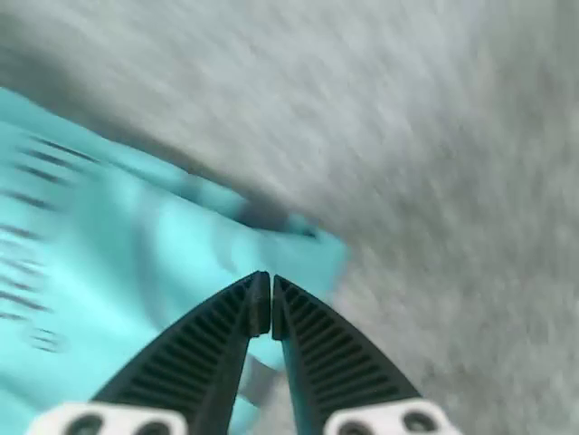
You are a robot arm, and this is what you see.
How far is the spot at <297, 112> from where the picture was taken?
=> Looking through the camera, the spot at <297, 112> is about 13.9cm away.
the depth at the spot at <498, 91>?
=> The spot at <498, 91> is at a depth of 14.1cm.
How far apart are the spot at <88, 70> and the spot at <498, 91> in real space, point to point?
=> The distance from the spot at <88, 70> to the spot at <498, 91> is 13.7cm.
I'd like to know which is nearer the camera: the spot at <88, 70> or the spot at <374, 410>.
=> Looking at the spot at <88, 70> and the spot at <374, 410>, the camera sits closer to the spot at <374, 410>.
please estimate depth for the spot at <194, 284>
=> The distance between the camera and the spot at <194, 284> comes out to 14.7cm.
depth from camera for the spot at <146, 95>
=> The spot at <146, 95> has a depth from the camera of 13.5cm.
